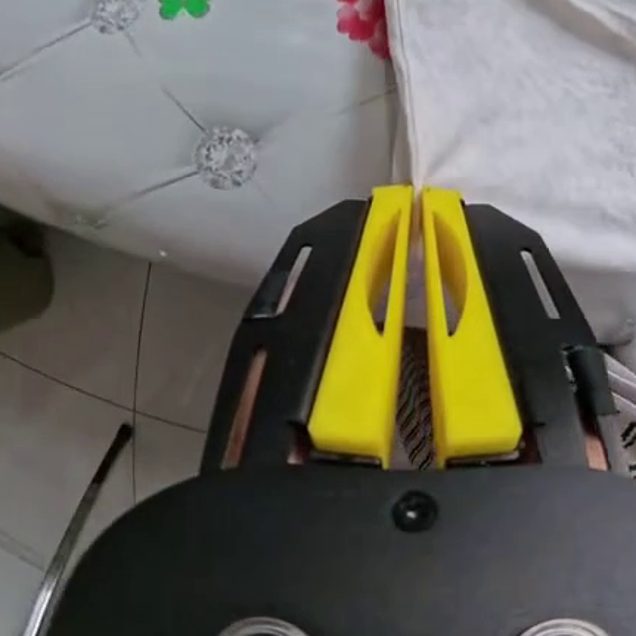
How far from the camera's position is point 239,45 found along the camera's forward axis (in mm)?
200

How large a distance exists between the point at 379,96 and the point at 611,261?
17.6cm

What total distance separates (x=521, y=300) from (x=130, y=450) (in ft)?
4.284

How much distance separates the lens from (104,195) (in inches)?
8.84

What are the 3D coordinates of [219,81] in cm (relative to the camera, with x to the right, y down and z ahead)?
(-6.1, -12.4, 20.4)

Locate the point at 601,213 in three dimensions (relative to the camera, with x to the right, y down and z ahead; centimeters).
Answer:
(17.1, -5.6, 20.7)

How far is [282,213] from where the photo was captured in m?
0.221

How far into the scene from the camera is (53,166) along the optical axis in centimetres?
22.0

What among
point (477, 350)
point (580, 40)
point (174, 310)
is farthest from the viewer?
point (174, 310)

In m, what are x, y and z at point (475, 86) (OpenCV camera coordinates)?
(0.086, -0.127, 0.194)

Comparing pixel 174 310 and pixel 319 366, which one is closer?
pixel 319 366

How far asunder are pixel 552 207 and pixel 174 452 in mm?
1197

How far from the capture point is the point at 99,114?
0.687 ft

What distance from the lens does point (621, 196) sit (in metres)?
0.206

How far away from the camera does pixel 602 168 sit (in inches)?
8.01

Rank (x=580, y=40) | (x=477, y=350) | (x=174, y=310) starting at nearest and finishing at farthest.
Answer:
(x=477, y=350) → (x=580, y=40) → (x=174, y=310)

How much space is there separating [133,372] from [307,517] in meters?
1.181

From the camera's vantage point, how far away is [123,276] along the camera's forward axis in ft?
3.455

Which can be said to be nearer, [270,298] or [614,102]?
[270,298]

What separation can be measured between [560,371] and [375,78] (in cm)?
19.6

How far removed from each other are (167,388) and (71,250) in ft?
1.427

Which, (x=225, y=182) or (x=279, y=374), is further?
(x=225, y=182)

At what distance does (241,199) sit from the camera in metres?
0.219
